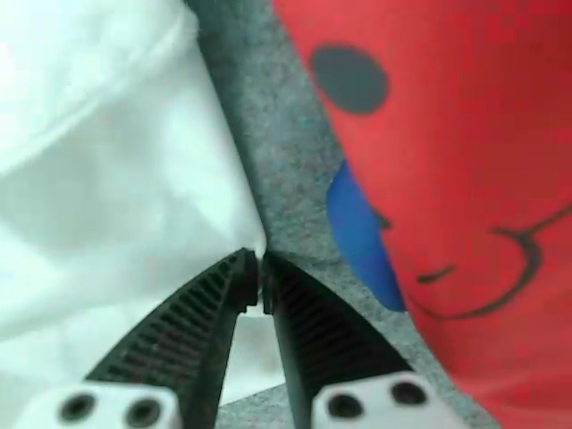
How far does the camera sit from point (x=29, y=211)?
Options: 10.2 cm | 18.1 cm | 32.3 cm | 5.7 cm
10.2 cm
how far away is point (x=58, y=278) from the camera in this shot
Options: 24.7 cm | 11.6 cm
11.6 cm
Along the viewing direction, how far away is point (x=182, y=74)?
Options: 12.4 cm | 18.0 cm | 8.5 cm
8.5 cm
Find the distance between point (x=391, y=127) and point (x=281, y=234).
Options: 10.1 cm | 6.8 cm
6.8 cm
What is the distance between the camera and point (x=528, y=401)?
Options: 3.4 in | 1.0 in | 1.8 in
3.4 in
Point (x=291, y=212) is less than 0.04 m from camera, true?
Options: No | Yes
No
